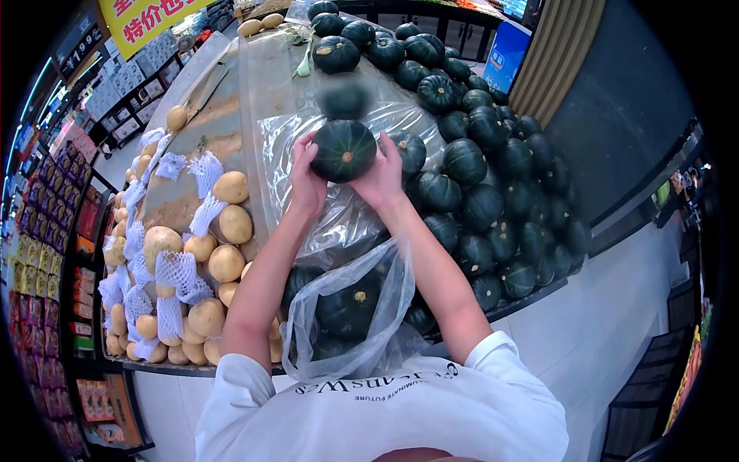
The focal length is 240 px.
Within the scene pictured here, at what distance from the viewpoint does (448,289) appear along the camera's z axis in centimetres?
33.0

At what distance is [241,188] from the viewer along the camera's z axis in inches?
15.59

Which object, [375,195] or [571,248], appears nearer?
[375,195]

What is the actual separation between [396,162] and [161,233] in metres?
0.46

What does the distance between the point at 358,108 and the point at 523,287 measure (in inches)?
19.92

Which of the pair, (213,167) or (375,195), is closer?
(375,195)

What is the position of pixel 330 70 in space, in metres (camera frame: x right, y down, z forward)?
(-0.059, -0.377, 0.411)

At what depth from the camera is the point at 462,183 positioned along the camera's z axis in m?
0.40

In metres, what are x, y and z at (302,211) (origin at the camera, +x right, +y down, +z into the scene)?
(-0.079, -0.046, 0.336)

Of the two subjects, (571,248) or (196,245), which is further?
(571,248)

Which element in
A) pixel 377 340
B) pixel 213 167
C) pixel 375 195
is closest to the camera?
pixel 377 340

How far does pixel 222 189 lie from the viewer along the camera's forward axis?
1.257ft

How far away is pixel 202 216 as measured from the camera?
1.222ft

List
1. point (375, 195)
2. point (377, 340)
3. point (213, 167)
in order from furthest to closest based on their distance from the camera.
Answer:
point (213, 167) → point (375, 195) → point (377, 340)

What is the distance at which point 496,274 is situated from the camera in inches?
18.30

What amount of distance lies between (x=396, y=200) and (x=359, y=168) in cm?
7.5

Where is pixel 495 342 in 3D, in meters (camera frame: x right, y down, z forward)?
(0.174, 0.124, 0.243)

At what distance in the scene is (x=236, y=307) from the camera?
0.31 m

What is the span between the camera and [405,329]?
0.39 m

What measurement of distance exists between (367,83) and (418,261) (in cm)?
38.3

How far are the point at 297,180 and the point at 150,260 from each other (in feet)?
1.15

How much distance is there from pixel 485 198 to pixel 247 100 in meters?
0.53

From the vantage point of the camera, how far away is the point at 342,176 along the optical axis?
351 mm
